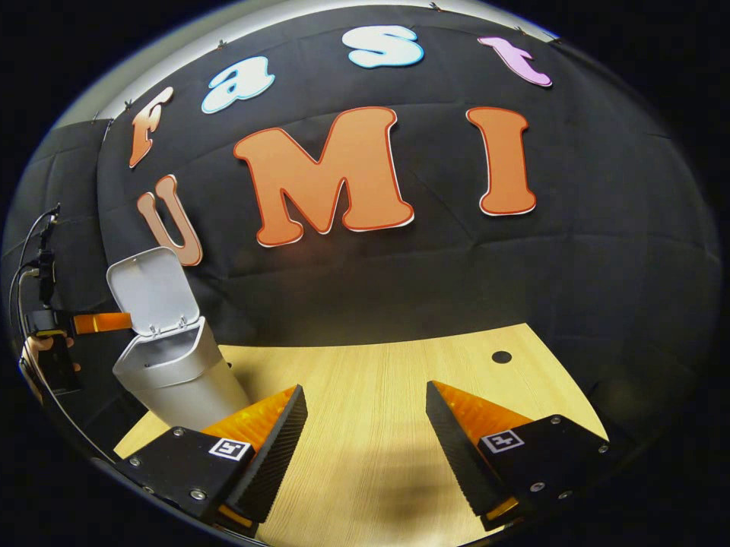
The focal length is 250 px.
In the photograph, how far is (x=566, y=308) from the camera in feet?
1.87

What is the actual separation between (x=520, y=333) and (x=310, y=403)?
1.968 feet

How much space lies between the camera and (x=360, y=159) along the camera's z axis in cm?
45.3

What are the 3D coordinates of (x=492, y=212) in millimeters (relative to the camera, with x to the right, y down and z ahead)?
(291, -160, 490)

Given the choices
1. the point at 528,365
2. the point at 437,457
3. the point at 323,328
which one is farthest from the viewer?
the point at 323,328

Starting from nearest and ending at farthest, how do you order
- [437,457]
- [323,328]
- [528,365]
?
[437,457], [528,365], [323,328]

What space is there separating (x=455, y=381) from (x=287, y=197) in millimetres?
592

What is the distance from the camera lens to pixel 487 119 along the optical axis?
0.40 m

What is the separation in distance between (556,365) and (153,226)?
3.753 ft

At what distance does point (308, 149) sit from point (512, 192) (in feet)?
1.53

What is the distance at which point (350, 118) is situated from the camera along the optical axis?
1.360ft

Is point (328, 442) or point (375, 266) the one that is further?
point (375, 266)

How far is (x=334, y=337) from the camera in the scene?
64.8 cm

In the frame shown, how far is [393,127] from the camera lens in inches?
16.65

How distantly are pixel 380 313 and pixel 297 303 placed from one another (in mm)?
214

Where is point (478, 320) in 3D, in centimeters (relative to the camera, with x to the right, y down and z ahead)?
(31.4, 14.3, 61.2)

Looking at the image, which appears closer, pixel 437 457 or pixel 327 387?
pixel 437 457

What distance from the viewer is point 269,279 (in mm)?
582

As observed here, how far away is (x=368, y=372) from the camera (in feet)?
1.80

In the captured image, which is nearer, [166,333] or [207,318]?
[166,333]

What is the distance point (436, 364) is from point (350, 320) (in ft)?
0.83

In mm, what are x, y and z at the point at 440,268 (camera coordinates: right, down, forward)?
(177, -14, 553)

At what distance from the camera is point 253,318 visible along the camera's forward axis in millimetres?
636
